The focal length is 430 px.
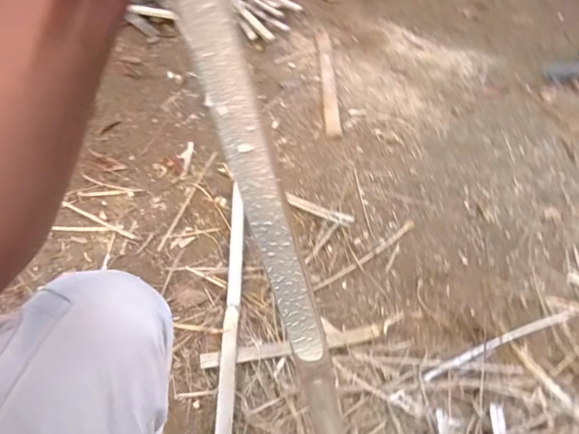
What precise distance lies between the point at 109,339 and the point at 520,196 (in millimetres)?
1022

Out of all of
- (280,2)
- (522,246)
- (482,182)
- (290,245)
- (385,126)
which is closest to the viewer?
(290,245)

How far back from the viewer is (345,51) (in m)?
1.406

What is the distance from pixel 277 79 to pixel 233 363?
90.0 cm

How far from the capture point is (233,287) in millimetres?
807

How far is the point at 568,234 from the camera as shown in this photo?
99.8 cm

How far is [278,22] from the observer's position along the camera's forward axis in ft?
4.899

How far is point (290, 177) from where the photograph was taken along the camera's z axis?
103.5cm

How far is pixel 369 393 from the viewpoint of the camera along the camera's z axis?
703 millimetres

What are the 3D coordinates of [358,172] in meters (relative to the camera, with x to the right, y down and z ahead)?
(0.172, -0.111, 1.064)

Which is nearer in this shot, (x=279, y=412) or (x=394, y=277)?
(x=279, y=412)

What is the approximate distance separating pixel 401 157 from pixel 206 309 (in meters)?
0.640

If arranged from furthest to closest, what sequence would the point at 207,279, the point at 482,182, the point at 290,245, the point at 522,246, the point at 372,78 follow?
the point at 372,78 > the point at 482,182 > the point at 522,246 > the point at 207,279 > the point at 290,245

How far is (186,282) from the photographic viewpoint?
83.7 cm

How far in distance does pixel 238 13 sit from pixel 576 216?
1196 mm

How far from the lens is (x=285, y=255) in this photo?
0.282 m

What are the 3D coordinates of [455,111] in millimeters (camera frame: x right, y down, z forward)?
(481, -306, 1241)

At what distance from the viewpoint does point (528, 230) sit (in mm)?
973

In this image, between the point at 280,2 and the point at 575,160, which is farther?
the point at 280,2

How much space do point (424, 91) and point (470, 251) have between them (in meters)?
0.573

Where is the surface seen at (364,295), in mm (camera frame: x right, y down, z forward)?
(148, 156, 850)

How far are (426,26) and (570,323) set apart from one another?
3.805 feet
